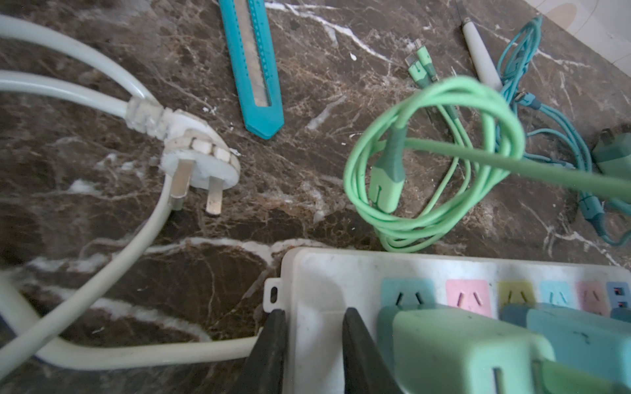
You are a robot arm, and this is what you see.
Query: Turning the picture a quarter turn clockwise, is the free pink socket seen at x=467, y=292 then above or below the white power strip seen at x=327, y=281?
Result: below
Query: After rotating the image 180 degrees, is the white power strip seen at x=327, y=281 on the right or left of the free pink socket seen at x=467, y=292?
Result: right
